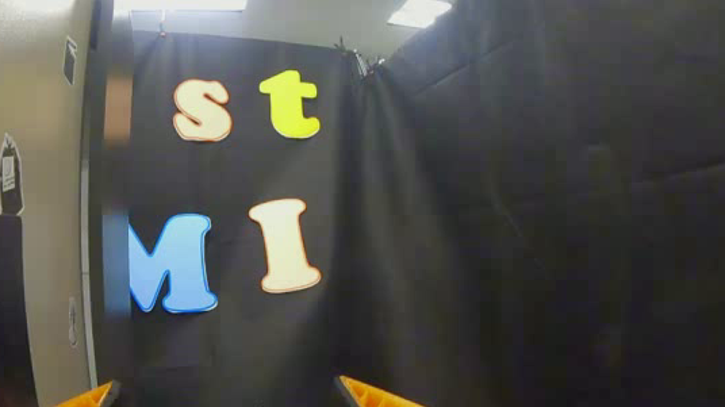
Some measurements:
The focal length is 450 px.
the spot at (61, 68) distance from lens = 27 centimeters
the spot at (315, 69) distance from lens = 143 centimeters
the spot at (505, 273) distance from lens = 87 centimeters
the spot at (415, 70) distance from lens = 119 centimeters
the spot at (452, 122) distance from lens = 105 centimeters
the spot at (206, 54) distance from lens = 123 centimeters
